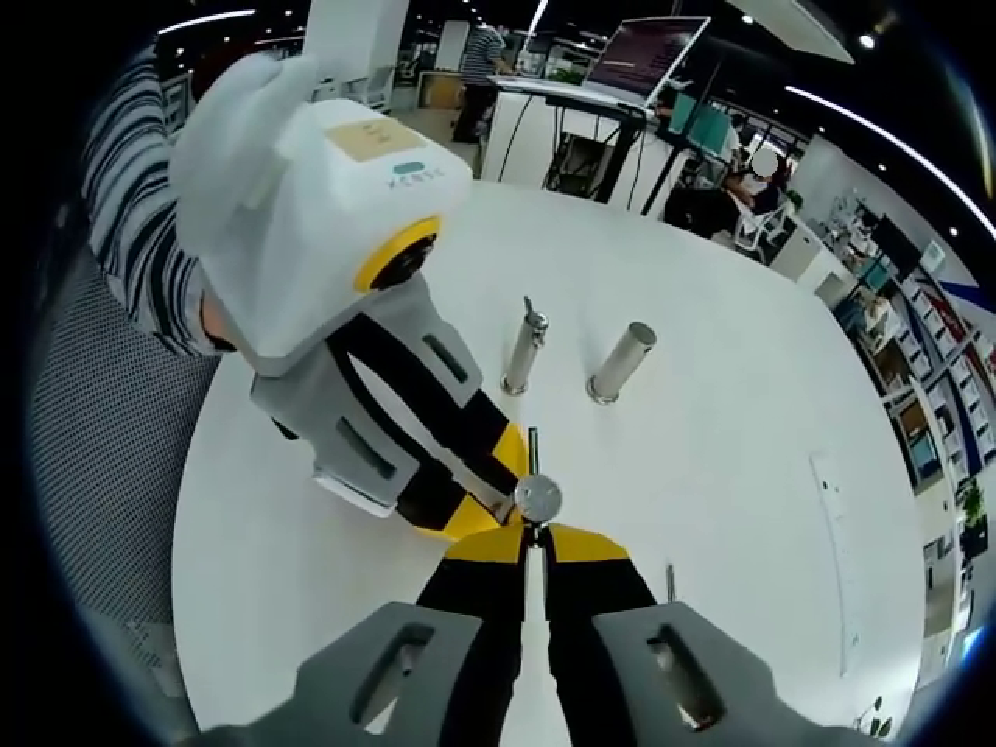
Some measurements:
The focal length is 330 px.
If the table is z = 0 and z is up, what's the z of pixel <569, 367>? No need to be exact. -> Its height is 0in.
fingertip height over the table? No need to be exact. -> The drop is 2in.
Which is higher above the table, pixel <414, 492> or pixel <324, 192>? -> Pixel <324, 192> is higher.
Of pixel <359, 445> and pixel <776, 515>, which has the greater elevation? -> It's pixel <359, 445>.
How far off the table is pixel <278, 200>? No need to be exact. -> Its height is 6in.
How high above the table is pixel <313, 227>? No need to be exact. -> It's 6in up.
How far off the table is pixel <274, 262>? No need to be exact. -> Its height is 6in.
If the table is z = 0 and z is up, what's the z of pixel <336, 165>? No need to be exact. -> It's 6in up.
